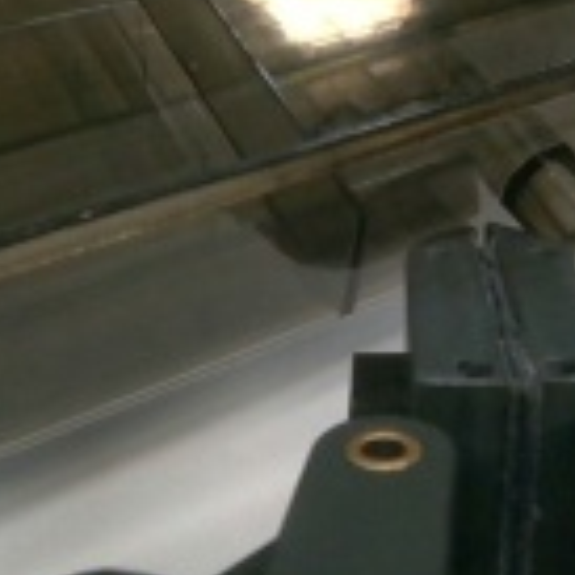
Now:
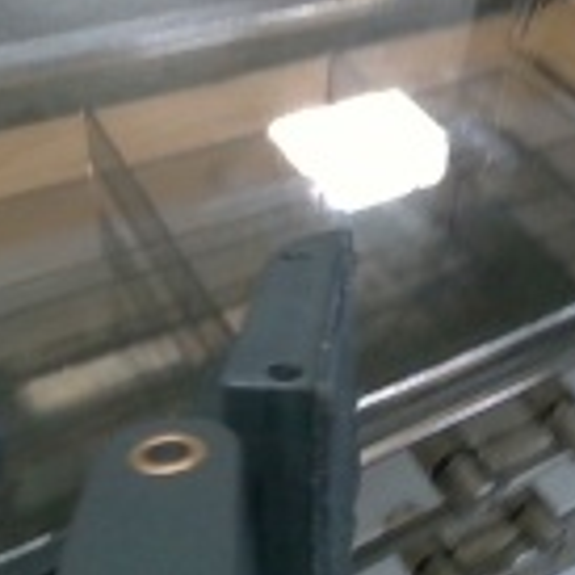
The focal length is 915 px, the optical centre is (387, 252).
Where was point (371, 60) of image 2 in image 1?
out of view
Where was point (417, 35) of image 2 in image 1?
out of view
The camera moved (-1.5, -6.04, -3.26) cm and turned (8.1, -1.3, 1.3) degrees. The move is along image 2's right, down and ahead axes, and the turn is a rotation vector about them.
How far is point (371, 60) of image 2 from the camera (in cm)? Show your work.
Same point in image 1: out of view, so can't triangulate
Estimated depth: about 26.0 cm
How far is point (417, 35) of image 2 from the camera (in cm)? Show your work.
Same point in image 1: out of view, so can't triangulate
Estimated depth: about 26.5 cm
